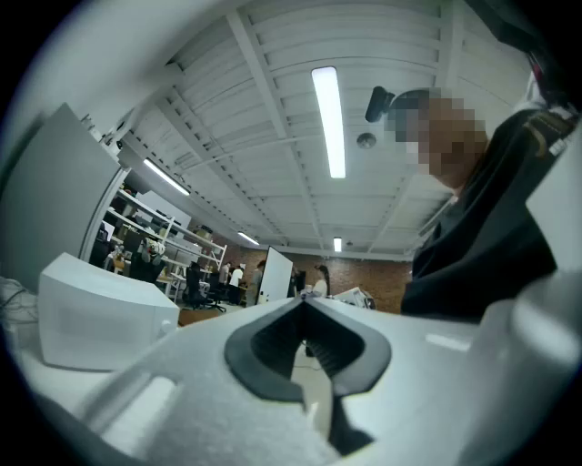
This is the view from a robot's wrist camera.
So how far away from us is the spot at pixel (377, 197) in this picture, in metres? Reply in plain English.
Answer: From the lens, the spot at pixel (377, 197) is about 2.231 metres away.
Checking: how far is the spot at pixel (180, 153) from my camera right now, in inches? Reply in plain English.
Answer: The z-distance from the camera to the spot at pixel (180, 153) is 74.5 inches.
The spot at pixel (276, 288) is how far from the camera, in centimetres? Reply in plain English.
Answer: The z-distance from the camera to the spot at pixel (276, 288) is 219.1 centimetres.
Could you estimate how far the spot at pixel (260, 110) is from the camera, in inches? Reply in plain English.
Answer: From where the picture was taken, the spot at pixel (260, 110) is about 49.7 inches away.
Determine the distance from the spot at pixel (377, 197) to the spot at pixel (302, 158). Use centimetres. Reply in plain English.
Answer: In the real scene, the spot at pixel (377, 197) and the spot at pixel (302, 158) are separated by 149.6 centimetres, point to point.
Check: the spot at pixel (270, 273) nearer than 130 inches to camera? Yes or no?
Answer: yes
